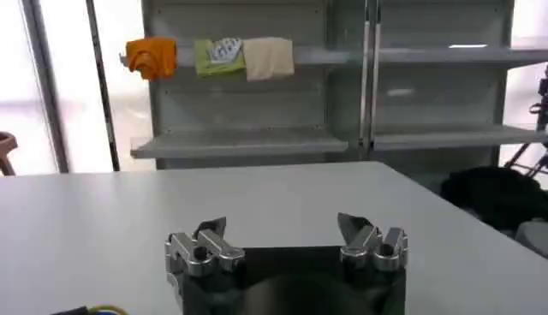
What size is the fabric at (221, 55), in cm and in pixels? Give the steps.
Actual size ≈ 18.0 cm
Endpoints: (195, 59), (242, 53)
Apparent size = √((242 - 195)² + (59 - 53)²) = 47 px
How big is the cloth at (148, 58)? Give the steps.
Actual size ≈ 18.2 cm
Endpoints: (128, 58), (175, 58)
Apparent size = 175 - 128 = 47 px
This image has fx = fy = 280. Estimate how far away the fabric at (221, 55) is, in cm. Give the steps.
Distance from the camera = focal length × actual size / apparent size = 280 × 18.0 / 47 = 107.2 cm
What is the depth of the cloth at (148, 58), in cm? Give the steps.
Distance from the camera = focal length × actual size / apparent size = 280 × 18.2 / 47 = 108.4 cm
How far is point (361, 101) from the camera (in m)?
1.054
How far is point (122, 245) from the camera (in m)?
0.335
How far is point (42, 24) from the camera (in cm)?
159.0
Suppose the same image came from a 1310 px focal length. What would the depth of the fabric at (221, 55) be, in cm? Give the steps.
Distance from the camera = focal length × actual size / apparent size = 1310 × 18.0 / 47 = 501.7 cm
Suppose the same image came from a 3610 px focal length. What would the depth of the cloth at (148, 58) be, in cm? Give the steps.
Distance from the camera = focal length × actual size / apparent size = 3610 × 18.2 / 47 = 1397.9 cm
